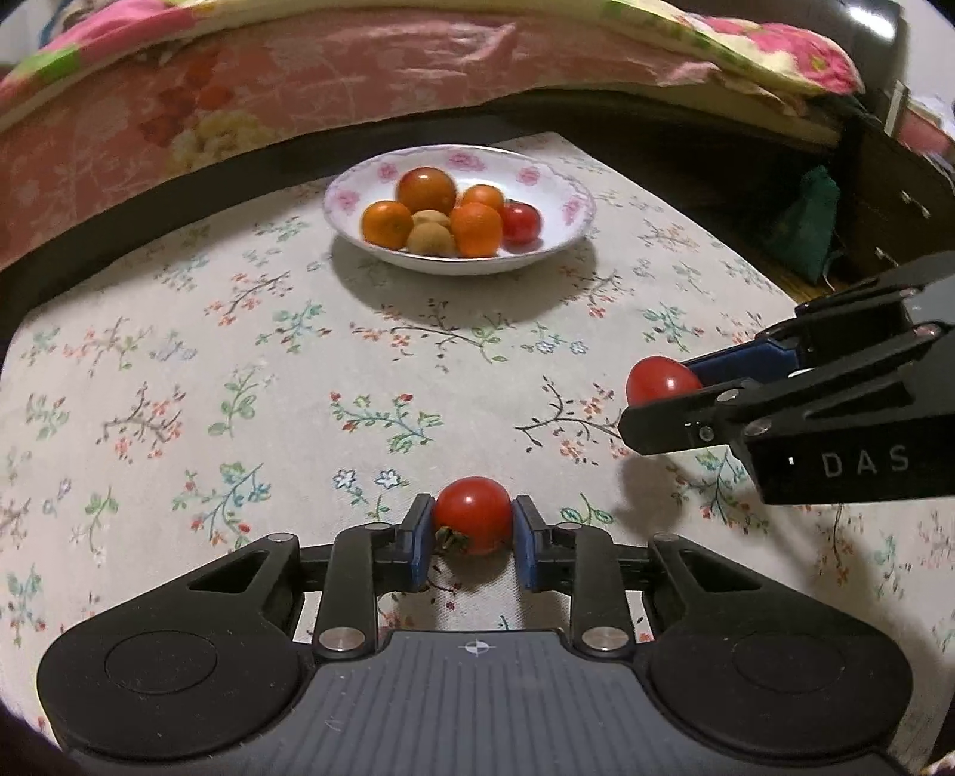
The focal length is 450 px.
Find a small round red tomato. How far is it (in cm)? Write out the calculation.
Pixel: (472, 515)
Endpoints: (460, 533), (500, 483)
Size in pixels = √((500 − 460)² + (533 − 483)²) = 64 px
Physical size ≈ 2.2 cm
Depth = focal length × physical size / size in pixels = 450 × 2.2 / 64 = 15.5 cm
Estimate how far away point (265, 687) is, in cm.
4.5
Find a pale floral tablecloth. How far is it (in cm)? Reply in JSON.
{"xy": [239, 388], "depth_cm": 20.0}
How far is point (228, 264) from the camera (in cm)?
26.5
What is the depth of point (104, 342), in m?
0.21
